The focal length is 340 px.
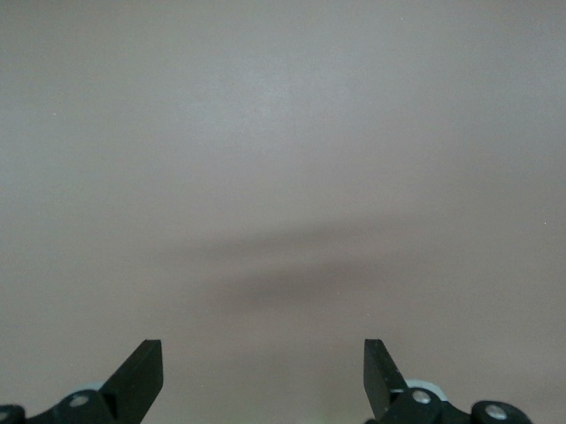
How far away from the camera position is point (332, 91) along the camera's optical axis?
21.54 inches

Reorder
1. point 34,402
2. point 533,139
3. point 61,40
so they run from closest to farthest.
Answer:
point 61,40 < point 533,139 < point 34,402

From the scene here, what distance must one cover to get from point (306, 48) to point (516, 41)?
1.092ft

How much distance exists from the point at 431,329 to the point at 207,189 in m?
0.473

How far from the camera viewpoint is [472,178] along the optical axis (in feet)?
1.887

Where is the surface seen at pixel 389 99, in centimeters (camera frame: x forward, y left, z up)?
(55.0, -16.7, 18.8)

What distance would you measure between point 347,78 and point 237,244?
1.073 feet

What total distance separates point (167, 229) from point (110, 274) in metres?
0.133

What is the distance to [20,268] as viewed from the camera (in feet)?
1.951

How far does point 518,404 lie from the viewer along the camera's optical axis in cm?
65.3

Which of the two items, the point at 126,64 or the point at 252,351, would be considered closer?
the point at 126,64

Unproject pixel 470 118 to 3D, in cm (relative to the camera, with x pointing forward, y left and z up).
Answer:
(55.7, -30.3, 15.9)

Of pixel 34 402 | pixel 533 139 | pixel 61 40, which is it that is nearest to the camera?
pixel 61 40

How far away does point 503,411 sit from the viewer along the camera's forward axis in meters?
0.093

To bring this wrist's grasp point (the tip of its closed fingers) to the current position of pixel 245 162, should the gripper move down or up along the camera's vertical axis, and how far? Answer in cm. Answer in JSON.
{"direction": "up", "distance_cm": 15.0}

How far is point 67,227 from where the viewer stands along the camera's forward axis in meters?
0.583

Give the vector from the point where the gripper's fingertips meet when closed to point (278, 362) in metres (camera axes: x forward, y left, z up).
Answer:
(0.469, 0.004, -0.210)

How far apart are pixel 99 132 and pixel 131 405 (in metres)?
0.539

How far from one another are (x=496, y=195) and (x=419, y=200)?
13.3 cm

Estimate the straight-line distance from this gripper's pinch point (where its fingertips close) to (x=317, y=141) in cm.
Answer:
44.2

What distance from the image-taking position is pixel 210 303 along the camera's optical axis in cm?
61.0

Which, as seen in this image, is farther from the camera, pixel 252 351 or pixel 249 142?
pixel 252 351

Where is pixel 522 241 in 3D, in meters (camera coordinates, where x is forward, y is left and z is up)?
(0.596, -0.415, -0.045)

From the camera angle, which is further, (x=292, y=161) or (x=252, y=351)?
(x=252, y=351)

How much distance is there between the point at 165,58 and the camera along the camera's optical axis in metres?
0.535

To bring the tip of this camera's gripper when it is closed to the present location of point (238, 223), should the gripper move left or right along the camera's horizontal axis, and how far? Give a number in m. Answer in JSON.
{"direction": "left", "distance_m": 0.070}

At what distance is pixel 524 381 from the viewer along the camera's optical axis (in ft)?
2.117
